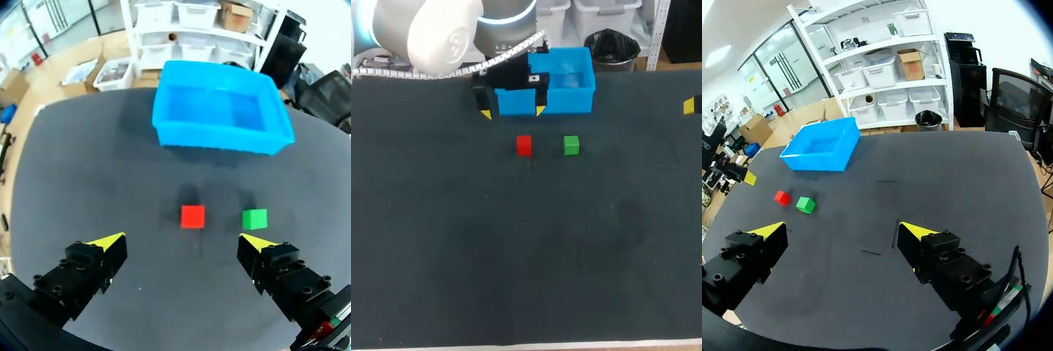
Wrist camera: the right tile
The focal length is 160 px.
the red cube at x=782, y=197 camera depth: 366 millimeters
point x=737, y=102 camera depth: 2701 millimeters
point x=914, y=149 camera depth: 392 millimeters
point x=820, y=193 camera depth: 376 millimeters
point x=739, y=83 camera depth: 2456 millimeters
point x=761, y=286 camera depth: 217 millimeters
